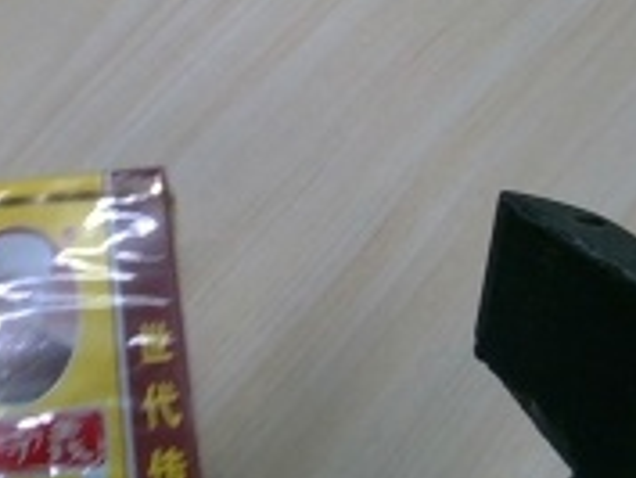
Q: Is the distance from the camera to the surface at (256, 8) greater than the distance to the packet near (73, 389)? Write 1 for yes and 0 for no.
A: 1
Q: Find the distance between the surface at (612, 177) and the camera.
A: 194 millimeters
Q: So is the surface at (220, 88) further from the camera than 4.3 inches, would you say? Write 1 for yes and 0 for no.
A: 1
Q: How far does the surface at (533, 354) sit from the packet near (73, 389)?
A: 74 millimeters
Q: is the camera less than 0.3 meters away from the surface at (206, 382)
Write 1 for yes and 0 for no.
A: 1
